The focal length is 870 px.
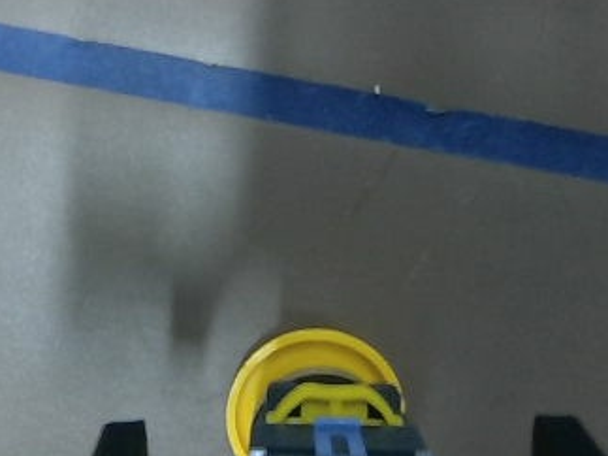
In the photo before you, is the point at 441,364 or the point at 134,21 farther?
the point at 441,364

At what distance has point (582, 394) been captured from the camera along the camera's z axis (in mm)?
204

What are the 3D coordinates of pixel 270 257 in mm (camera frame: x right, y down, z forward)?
(-8, 6, 193)

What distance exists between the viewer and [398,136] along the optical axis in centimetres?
18.9

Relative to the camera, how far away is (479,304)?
19.8cm

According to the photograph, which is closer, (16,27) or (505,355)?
(16,27)

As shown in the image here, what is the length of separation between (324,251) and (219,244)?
0.076 ft

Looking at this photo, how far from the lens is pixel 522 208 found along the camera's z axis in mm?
194

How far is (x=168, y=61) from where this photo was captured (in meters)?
0.182

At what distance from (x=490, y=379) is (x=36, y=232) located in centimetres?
10.6

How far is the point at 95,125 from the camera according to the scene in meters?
0.184

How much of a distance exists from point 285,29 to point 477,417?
9.7 cm

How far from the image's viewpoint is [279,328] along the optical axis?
0.645ft

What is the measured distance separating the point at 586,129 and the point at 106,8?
0.107 meters

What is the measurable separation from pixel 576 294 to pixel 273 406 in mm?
78

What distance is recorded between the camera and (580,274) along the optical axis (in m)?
0.198

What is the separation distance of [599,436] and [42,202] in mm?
136

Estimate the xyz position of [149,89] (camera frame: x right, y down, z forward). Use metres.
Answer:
(-0.033, -0.030, 0.183)

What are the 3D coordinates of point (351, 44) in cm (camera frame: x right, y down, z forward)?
(1.0, -3.9, 18.4)

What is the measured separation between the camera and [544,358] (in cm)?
20.2
